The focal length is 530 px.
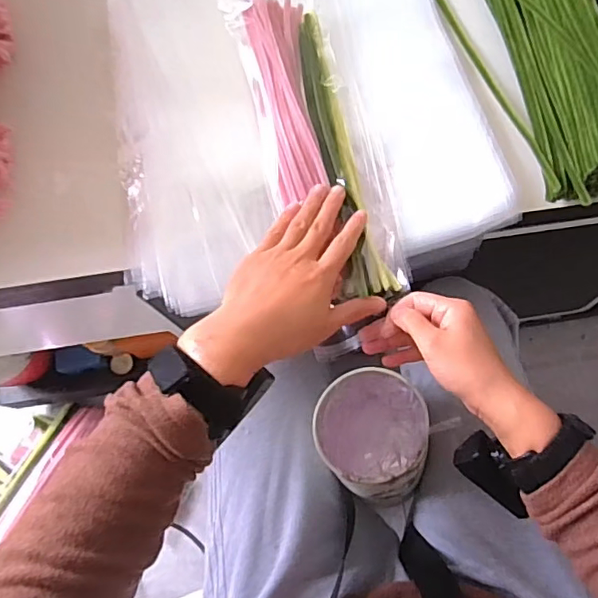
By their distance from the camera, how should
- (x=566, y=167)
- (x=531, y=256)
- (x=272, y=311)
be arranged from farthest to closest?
1. (x=531, y=256)
2. (x=566, y=167)
3. (x=272, y=311)

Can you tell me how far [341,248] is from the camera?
0.417m

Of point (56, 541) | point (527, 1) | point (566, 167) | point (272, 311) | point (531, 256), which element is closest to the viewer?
point (56, 541)

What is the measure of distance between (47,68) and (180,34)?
290 mm

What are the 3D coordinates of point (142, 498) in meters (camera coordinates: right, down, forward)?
(-0.086, 0.114, 0.322)

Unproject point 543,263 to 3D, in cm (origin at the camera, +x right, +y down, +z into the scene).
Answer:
(42.3, -6.1, 85.1)

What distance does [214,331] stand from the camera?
356 millimetres

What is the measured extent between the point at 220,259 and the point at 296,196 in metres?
0.084

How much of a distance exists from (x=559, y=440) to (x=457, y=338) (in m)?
0.100

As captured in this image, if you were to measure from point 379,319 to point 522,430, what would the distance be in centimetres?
14.1

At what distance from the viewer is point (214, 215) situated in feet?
1.556

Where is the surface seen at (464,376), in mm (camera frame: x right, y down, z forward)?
(119, 55, 362)

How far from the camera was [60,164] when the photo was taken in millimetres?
751

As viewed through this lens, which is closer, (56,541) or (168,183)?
(56,541)

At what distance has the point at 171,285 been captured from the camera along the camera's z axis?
1.511ft

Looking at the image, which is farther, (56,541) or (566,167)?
(566,167)

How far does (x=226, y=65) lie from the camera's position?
0.520 m

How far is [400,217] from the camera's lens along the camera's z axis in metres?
0.451

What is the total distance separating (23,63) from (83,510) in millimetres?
628

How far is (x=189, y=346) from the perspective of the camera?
35.7cm

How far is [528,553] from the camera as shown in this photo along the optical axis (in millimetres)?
435

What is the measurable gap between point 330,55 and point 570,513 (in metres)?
0.445

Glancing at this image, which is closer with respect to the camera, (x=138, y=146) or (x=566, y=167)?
(x=566, y=167)
